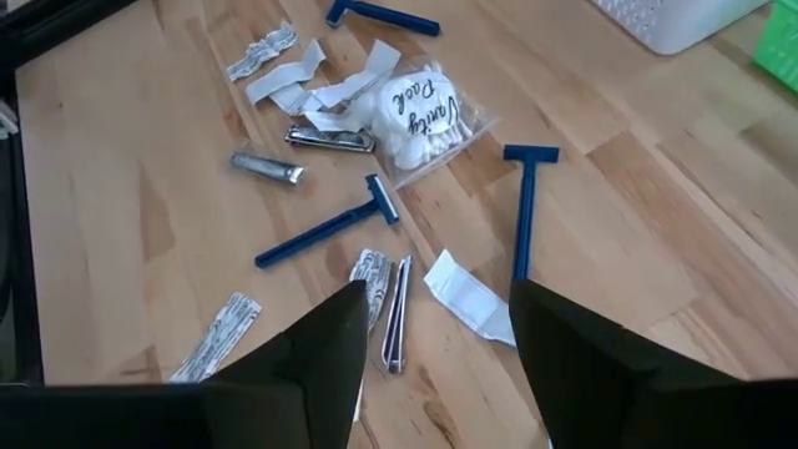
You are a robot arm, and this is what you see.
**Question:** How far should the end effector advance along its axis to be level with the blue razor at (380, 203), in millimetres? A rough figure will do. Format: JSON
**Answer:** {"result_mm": 189}

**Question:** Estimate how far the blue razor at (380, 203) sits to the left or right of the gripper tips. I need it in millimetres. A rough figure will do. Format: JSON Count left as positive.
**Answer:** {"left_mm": 30}

